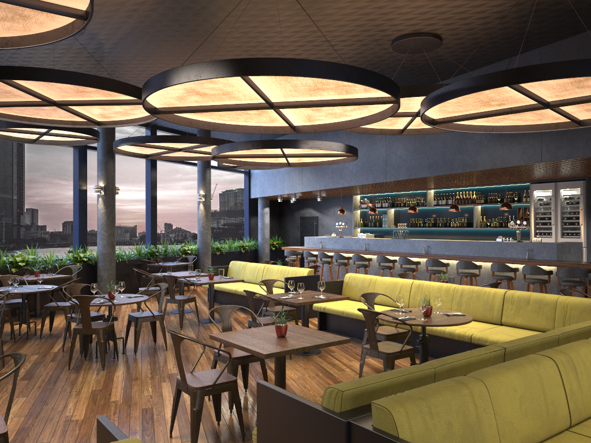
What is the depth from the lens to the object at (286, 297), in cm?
690.4
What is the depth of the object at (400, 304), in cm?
565.8
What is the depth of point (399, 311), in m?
5.812
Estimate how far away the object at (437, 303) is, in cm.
569.7
